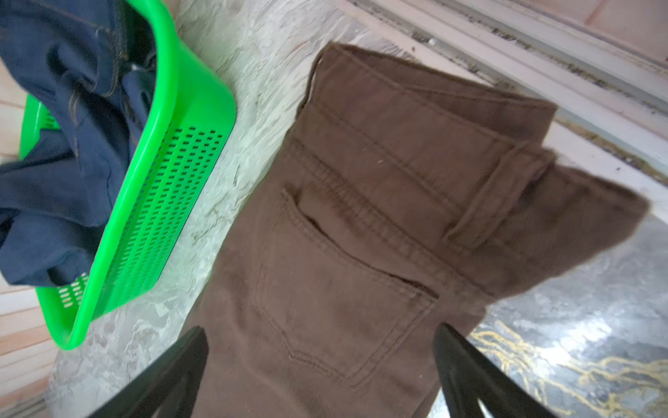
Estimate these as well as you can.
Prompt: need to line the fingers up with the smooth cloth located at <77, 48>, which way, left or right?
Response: left

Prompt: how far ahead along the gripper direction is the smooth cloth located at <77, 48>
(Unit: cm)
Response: ~20.7 cm

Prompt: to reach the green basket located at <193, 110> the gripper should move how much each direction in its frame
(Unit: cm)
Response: left: 10.2 cm, up: 6.5 cm, forward: 15.0 cm

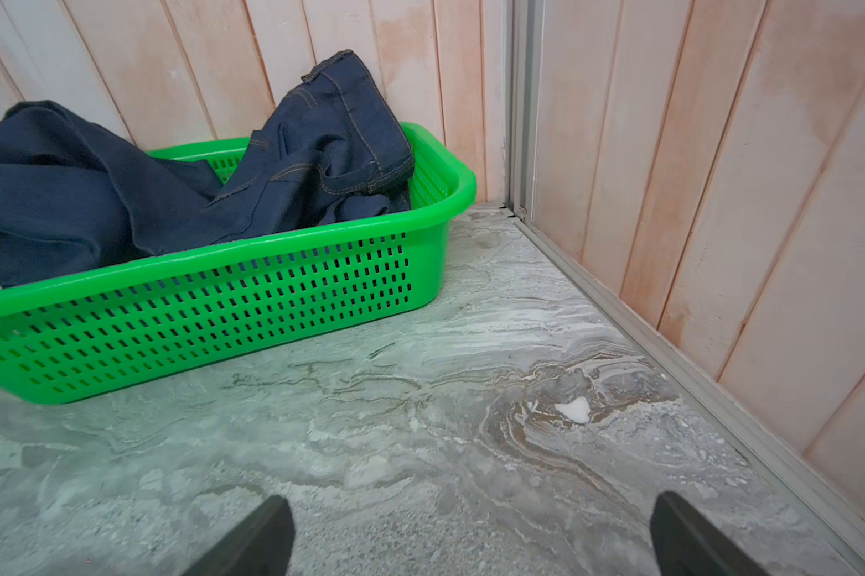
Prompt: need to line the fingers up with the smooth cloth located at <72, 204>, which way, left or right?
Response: left

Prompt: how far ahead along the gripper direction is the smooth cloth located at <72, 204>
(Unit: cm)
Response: ~20.0 cm

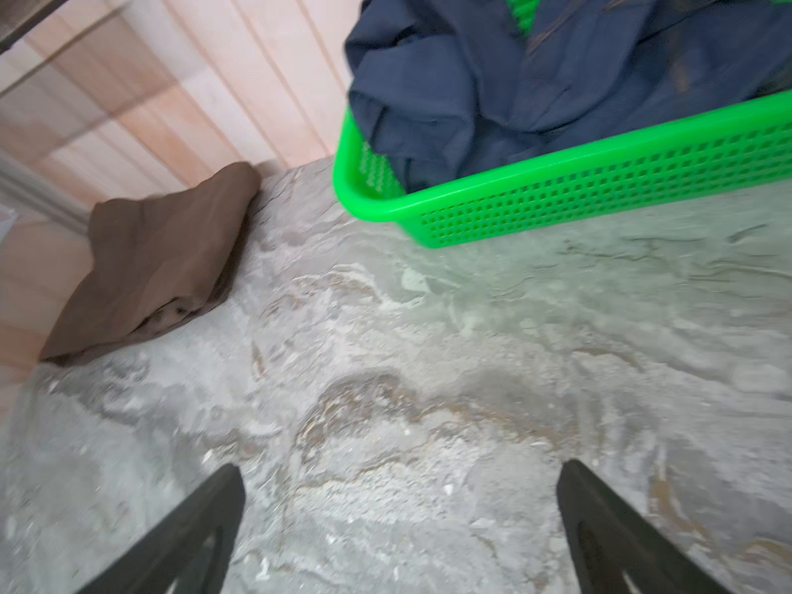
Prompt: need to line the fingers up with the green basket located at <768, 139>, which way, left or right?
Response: right

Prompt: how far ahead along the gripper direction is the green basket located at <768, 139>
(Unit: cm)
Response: ~13.4 cm

